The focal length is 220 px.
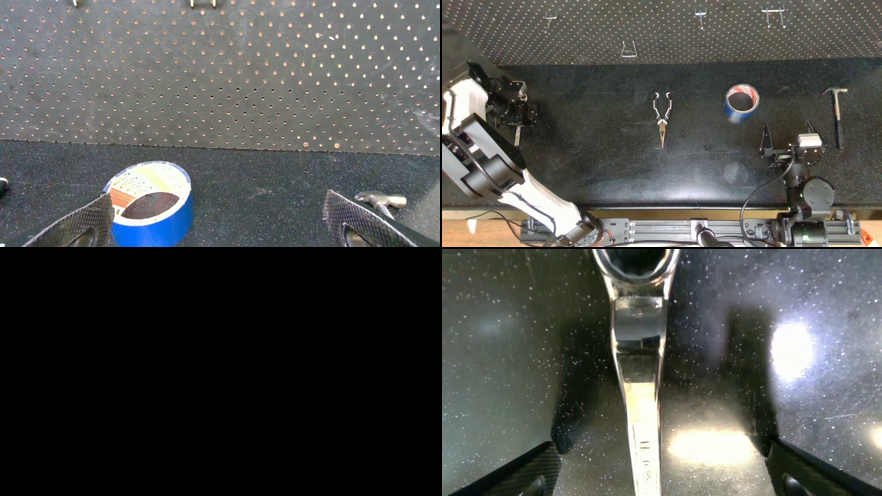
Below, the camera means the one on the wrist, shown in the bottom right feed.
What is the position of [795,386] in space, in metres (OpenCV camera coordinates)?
(0.052, 0.005, 0.083)

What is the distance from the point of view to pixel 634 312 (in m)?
0.068

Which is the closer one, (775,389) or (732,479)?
(775,389)

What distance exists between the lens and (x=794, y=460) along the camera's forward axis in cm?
7.6

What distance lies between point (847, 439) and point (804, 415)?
0.081ft

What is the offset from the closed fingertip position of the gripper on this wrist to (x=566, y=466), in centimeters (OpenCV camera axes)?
(-4.3, 0.8, 0.8)

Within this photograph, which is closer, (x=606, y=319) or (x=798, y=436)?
(x=606, y=319)

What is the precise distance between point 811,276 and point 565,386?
0.090 meters

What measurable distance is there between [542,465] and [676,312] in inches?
3.14

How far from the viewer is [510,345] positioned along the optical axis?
7.8cm

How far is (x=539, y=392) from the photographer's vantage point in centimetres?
8.6

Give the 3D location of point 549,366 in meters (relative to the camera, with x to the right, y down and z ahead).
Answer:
(-0.040, -0.003, 0.081)

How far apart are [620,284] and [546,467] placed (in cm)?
8.0

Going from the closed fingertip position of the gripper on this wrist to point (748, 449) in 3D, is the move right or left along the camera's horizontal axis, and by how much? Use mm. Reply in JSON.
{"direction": "right", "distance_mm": 40}

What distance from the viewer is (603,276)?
0.216 feet

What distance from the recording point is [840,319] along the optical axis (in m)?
0.072

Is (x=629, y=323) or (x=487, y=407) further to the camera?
(x=487, y=407)

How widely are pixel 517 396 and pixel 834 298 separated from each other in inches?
4.59

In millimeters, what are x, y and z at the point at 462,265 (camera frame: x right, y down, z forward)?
(-58, -33, 67)

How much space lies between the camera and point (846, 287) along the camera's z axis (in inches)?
2.65

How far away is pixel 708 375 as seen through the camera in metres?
0.082

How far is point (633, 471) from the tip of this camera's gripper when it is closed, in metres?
0.014

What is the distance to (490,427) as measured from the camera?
0.095 meters
